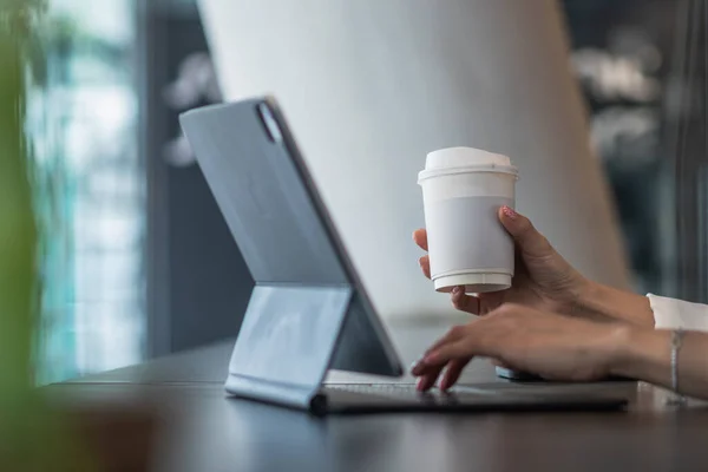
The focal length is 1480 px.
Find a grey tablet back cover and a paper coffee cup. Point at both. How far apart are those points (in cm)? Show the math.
Grey tablet back cover: pixel (284, 260), depth ≈ 117.7 cm
Paper coffee cup: pixel (469, 218), depth ≈ 128.9 cm
Gap across the image ≈ 15.9 cm
Depth gap = 128.9 - 117.7 = 11.2 cm
Distance = sqrt(gap across the image^2 + depth gap^2) = sqrt(15.9^2 + 11.2^2) = 19.4 cm
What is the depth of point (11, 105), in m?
0.57
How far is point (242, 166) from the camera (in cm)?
116.4
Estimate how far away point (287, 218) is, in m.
1.14
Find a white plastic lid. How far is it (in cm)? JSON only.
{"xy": [465, 162], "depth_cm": 127.4}
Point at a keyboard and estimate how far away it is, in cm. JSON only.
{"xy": [467, 389], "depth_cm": 125.2}
